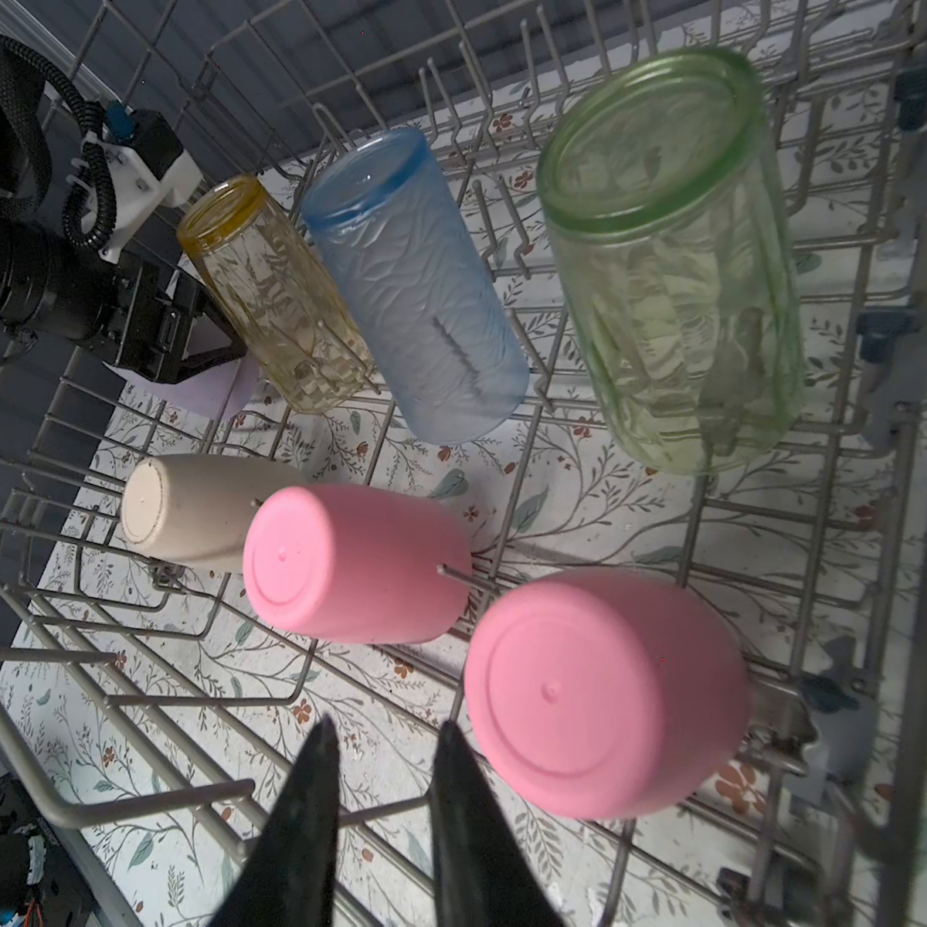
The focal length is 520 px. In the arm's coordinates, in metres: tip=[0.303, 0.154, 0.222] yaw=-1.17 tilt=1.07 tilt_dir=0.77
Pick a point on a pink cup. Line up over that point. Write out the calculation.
Pink cup: pixel (605, 674)
Where the gripper would land: (522, 753)
Error right in the image: about 0.027 m
Error up in the image: about 0.017 m
Image right, in the arm's axes = (cos(yaw), sin(yaw)) = (cos(-1.17), sin(-1.17)) = (0.390, -0.921)
Image up, in the arm's axes = (-sin(yaw), cos(yaw)) = (0.921, 0.390)
Move = error right * image right + error up * image up = 0.027 * (0.390, -0.921) + 0.017 * (0.921, 0.390) = (0.026, -0.018) m
New position = tip + move = (0.303, 0.154) + (0.026, -0.018) = (0.329, 0.136) m
Distance to move = sqrt(0.026^2 + (-0.018)^2) = 0.032 m
Already lined up (within 0.02 m)? 0.032 >= 0.02, so no
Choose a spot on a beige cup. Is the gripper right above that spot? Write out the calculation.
Beige cup: pixel (192, 497)
Where the gripper would land: (522, 753)
Error right in the image: about -0.182 m
Error up in the image: about 0.117 m
Image right, in the arm's axes = (cos(yaw), sin(yaw)) = (cos(-1.17), sin(-1.17)) = (0.390, -0.921)
Image up, in the arm's axes = (-sin(yaw), cos(yaw)) = (0.921, 0.390)
Move = error right * image right + error up * image up = -0.182 * (0.390, -0.921) + 0.117 * (0.921, 0.390) = (0.037, 0.213) m
New position = tip + move = (0.303, 0.154) + (0.037, 0.213) = (0.340, 0.367) m
Distance to move = sqrt(0.037^2 + 0.213^2) = 0.216 m
Lined up (within 0.02 m)? 0.216 >= 0.02, so no
